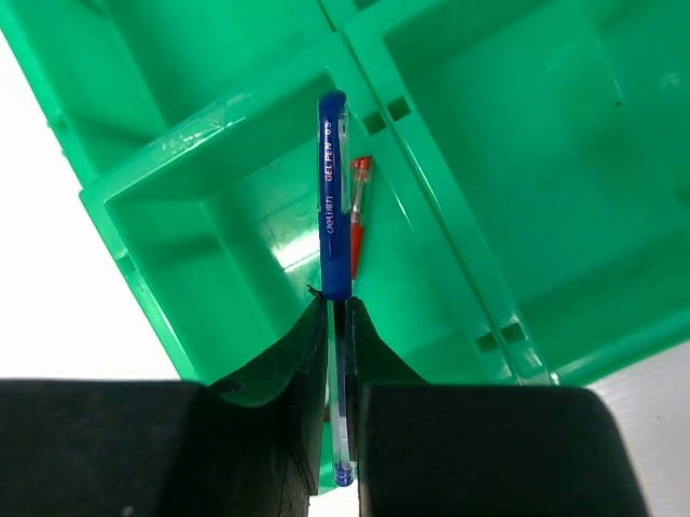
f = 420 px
(1) Quick check: how far is pixel (356, 343) from pixel (405, 197)? Answer in meters.
Solution: 0.067
(2) Now find how far pixel (115, 23) is from pixel (141, 32). Answer in meters.
Solution: 0.017
(3) How far is pixel (115, 23) from where the picture was taken? Answer in meters.
Solution: 0.241
(4) 0.4 m: is pixel (141, 32) farther than that from the camera? Answer yes or no.
Solution: No
(5) I need to know which of pixel (333, 41) and pixel (611, 323) is farther from the camera.
Solution: pixel (611, 323)
(6) How far off is pixel (405, 197) from whoever took this picture? Answer in meters.
Solution: 0.150
(7) checking depth order, pixel (341, 281) or pixel (356, 343) nearer the camera?
Solution: pixel (356, 343)
